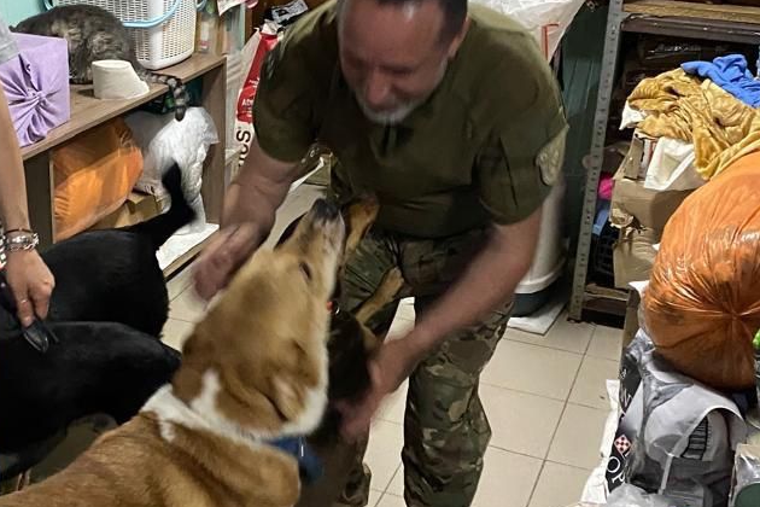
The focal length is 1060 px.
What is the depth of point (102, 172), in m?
3.34
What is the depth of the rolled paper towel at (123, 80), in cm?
324.0
